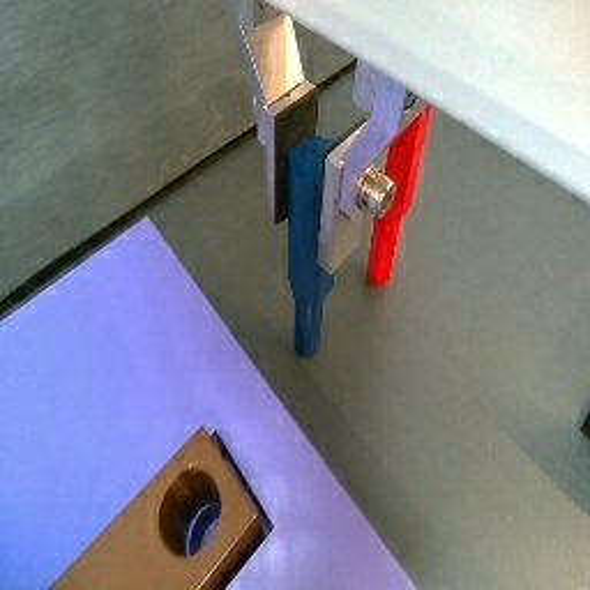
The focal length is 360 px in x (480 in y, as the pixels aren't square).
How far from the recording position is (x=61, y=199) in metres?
0.244

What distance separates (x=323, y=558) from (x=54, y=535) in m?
0.089

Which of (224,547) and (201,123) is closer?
(224,547)

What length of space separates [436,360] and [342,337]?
0.054 m

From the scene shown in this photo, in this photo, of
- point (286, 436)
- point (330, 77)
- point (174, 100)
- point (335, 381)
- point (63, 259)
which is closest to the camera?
point (286, 436)

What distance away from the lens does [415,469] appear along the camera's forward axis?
175mm

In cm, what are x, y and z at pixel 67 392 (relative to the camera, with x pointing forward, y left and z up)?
(14.3, 8.8, -2.9)

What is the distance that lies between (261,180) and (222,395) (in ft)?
0.576

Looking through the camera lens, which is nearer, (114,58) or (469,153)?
(114,58)

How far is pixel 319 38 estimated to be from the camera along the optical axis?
33.8 centimetres

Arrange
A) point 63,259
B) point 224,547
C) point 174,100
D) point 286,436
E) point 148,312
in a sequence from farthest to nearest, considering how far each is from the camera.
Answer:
point 174,100
point 63,259
point 148,312
point 286,436
point 224,547

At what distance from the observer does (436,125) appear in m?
0.310

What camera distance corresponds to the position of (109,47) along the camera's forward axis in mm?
255

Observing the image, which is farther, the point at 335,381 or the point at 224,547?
the point at 335,381

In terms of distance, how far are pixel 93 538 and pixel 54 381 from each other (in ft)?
0.179

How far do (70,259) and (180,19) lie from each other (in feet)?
0.526

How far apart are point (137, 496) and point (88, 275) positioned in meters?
0.094

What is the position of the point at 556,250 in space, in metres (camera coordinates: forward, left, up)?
(0.238, -0.179, 0.024)

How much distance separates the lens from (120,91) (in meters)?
0.259

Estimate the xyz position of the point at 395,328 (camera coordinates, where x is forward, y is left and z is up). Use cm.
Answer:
(21.5, -6.4, -1.4)

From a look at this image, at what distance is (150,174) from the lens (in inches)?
10.68

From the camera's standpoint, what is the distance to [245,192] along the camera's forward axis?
28.0 centimetres

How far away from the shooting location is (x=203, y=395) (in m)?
0.140
